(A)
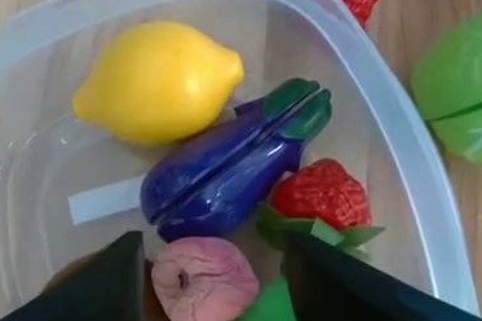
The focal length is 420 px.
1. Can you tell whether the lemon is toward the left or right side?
Left.
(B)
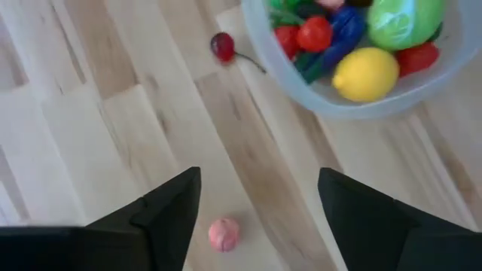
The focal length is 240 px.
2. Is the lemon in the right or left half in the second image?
Right.
